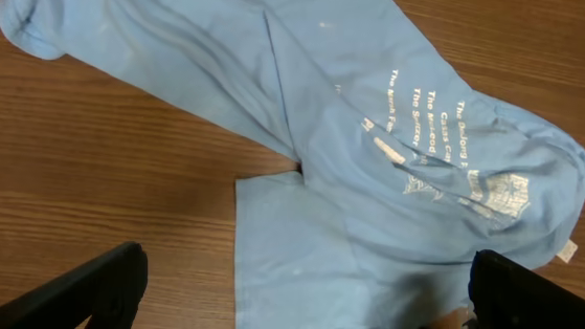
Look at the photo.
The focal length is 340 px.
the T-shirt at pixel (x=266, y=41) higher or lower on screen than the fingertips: Higher.
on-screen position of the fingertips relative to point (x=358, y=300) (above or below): Above.
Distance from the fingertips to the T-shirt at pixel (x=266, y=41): 0.301 meters.
